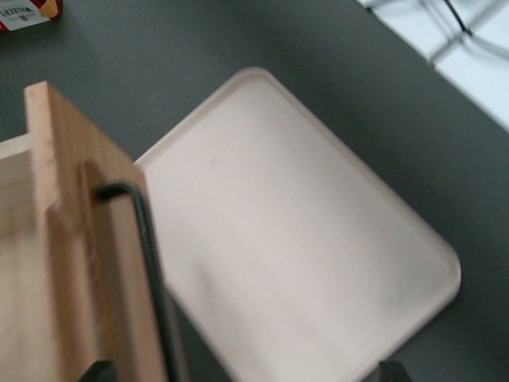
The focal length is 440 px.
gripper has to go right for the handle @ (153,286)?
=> no
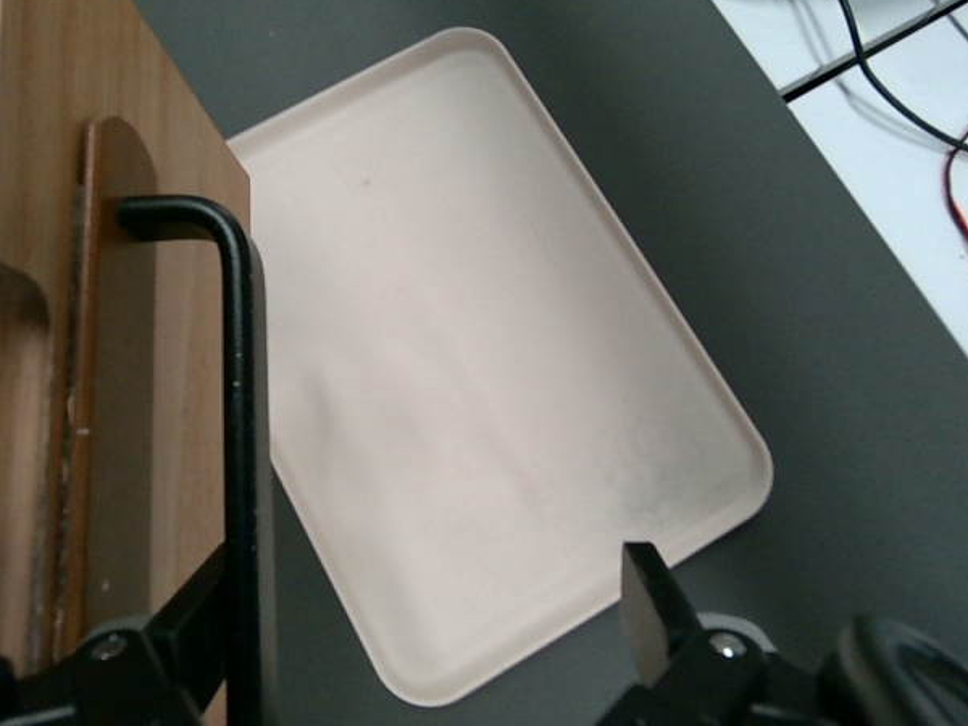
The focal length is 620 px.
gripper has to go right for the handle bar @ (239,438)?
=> no
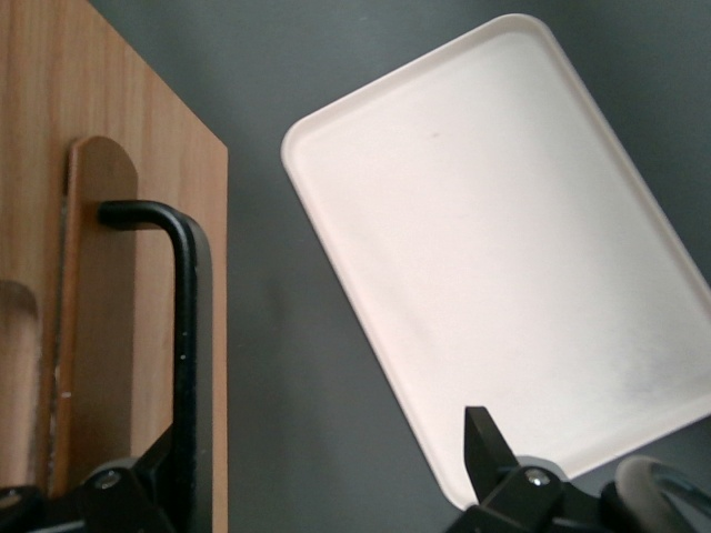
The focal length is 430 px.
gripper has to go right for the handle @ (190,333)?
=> no
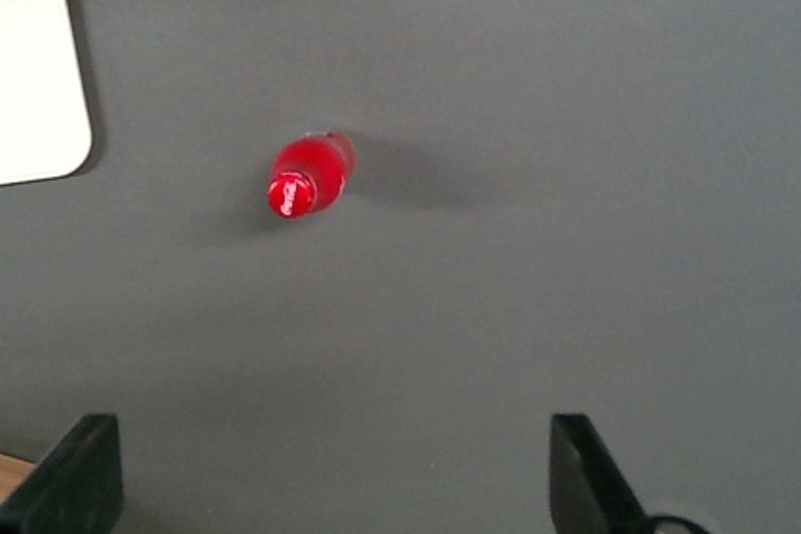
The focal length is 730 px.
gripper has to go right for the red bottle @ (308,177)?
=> no
